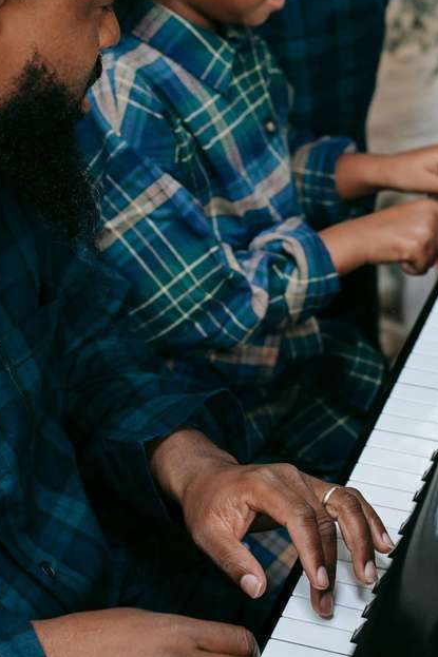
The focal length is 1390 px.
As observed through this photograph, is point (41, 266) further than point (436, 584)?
Yes

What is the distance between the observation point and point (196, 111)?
1.74 meters

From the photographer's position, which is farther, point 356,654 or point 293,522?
point 293,522

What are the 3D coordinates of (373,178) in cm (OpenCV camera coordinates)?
(22, -22, 200)

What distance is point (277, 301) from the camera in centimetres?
173

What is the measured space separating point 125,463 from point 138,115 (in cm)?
46

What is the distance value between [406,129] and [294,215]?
5.83ft

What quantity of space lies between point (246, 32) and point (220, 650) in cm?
100

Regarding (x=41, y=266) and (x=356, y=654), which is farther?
(x=41, y=266)

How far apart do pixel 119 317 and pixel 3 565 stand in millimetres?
357

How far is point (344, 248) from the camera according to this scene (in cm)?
182

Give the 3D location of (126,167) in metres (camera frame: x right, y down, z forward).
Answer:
(-0.11, -0.19, 1.61)

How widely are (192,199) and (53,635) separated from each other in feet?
2.15

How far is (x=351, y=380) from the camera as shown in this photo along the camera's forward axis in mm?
1919

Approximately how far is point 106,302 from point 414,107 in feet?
7.79

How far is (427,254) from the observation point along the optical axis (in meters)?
1.79

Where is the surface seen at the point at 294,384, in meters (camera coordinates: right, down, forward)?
(0.10, 0.08, 1.88)

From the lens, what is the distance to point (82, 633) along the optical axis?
112cm

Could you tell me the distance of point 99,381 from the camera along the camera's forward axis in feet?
4.75

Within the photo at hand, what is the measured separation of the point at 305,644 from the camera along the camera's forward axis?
1117 millimetres

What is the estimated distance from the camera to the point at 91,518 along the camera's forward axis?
4.46 ft

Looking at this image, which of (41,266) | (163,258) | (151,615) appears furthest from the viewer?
(163,258)

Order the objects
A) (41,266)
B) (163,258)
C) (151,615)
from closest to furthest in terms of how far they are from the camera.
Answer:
(151,615) → (41,266) → (163,258)
